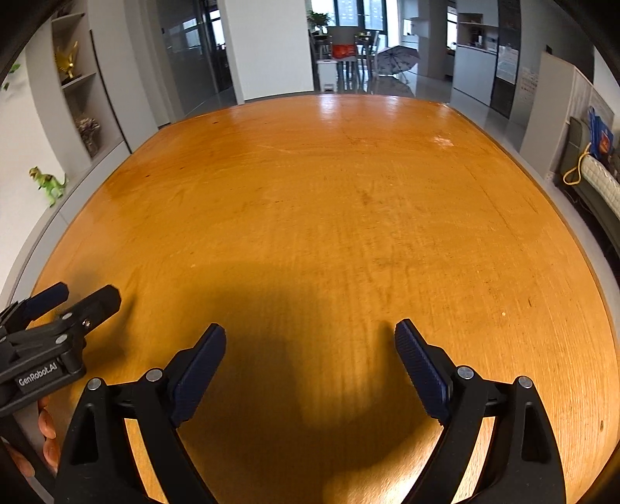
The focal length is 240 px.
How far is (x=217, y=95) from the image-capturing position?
2.84 m

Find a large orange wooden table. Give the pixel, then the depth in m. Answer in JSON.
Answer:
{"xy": [329, 201], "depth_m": 0.187}

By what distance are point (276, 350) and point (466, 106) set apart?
357.4cm

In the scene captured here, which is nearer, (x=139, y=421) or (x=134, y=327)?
(x=139, y=421)

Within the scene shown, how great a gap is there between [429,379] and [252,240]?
0.14m

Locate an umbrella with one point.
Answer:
[395, 57]

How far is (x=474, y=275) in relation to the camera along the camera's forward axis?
0.434ft

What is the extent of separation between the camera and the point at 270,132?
299 mm

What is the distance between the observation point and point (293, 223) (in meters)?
0.17

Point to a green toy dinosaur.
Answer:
[49, 182]

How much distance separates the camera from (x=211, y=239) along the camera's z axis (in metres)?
0.17

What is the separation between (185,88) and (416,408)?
344.5 centimetres

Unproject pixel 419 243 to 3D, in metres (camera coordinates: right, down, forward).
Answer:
(0.076, -0.013, 0.152)

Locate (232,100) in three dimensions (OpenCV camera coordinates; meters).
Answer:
(-0.972, -2.024, 2.373)

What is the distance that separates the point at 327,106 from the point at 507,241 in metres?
0.37

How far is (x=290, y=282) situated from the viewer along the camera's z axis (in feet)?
0.47

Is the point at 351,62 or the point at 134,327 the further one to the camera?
the point at 351,62

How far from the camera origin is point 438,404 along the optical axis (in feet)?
0.20

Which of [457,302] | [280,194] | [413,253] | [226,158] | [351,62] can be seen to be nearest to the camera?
[457,302]

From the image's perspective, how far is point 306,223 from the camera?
173 mm
